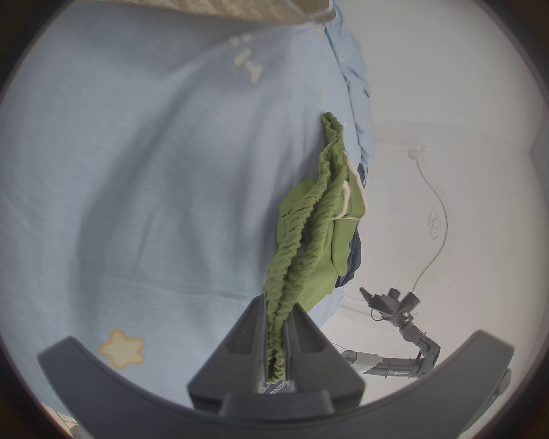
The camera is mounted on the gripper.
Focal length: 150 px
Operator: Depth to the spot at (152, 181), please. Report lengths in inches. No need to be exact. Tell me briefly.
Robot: The spot at (152, 181) has a depth from the camera of 3 in.
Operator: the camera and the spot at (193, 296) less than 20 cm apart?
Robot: Yep.
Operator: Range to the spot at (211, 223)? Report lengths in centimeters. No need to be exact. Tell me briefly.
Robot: The spot at (211, 223) appears at a camera distance of 10 cm.
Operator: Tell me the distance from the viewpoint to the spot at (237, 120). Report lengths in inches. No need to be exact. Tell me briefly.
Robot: The range from the camera to the spot at (237, 120) is 4 in.
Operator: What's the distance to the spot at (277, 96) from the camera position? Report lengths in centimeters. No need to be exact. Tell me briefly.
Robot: The distance from the camera to the spot at (277, 96) is 13 cm.
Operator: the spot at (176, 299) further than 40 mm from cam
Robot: Yep.
